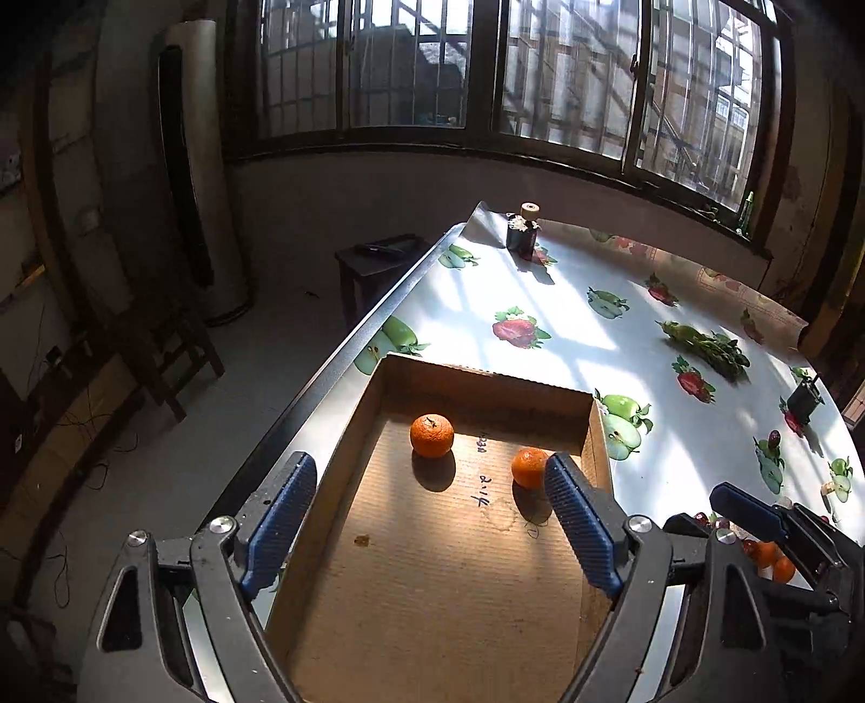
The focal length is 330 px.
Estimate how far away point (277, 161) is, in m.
1.286
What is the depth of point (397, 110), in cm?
121.4
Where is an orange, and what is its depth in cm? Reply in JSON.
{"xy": [431, 433], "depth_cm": 25.2}
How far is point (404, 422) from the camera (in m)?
0.293
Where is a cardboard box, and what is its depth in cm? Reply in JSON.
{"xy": [437, 579], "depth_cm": 19.3}
